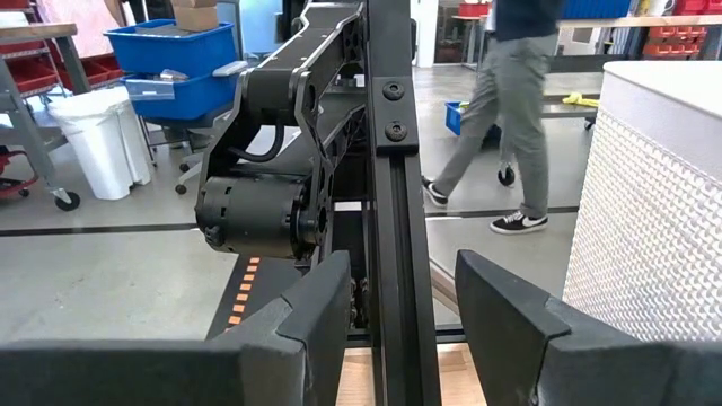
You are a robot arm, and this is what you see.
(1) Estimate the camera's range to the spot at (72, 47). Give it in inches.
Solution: 88 in
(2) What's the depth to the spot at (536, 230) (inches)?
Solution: 77 in
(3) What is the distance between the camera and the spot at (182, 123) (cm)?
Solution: 201 cm
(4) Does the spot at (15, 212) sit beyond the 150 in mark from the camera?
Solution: No
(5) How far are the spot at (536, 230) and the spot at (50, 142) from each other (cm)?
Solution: 285 cm
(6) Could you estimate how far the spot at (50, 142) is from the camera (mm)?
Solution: 2163 mm
